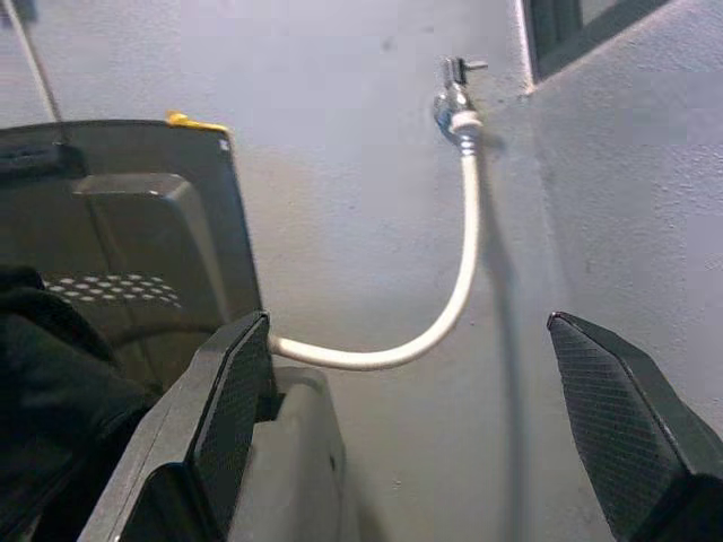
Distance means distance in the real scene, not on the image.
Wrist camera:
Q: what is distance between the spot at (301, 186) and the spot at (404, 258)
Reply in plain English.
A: Best guess: 16.8 cm.
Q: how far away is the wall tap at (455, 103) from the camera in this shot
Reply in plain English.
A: I'd say 55.0 cm.
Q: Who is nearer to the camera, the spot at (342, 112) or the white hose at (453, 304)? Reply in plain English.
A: Looks like the white hose at (453, 304).
